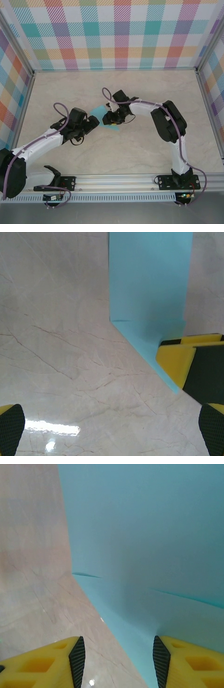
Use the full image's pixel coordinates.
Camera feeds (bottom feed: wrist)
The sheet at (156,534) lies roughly 57 mm from the fingertips.
